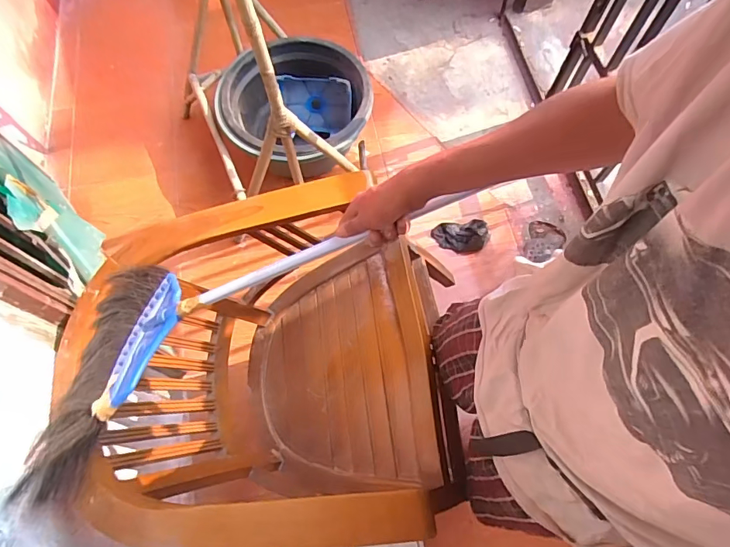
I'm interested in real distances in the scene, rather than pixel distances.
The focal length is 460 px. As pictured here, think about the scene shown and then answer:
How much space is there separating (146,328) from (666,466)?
2.444 ft

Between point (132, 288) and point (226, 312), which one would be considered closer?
point (132, 288)

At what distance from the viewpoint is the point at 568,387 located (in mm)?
405

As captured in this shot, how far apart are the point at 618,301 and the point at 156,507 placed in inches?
28.75

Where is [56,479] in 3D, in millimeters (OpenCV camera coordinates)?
(-459, 306, 682)

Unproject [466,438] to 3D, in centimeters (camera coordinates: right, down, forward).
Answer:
(20.7, 33.8, 94.0)

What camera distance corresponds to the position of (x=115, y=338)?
808 millimetres

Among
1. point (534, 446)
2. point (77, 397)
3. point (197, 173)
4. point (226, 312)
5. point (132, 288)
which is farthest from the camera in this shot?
point (197, 173)

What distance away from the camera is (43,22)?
7.021 ft

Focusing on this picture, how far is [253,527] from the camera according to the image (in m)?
0.676

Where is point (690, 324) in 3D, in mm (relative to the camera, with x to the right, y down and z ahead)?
(189, 30, 267)

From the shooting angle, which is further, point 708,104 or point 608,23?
point 608,23

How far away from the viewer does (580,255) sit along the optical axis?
351 mm

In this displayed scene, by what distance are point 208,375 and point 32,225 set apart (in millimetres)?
564

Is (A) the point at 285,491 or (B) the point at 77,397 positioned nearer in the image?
(B) the point at 77,397

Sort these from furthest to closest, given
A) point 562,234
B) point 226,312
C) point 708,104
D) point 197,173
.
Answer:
point 197,173 → point 562,234 → point 226,312 → point 708,104

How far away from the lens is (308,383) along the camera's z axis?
1.059 m

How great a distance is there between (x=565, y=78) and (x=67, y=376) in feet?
6.114

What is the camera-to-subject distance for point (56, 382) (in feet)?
2.760

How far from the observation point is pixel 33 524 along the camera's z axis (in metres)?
0.722

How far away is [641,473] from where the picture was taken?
33.8 centimetres

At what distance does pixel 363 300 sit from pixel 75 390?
0.570 meters

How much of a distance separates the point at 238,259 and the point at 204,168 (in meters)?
0.454
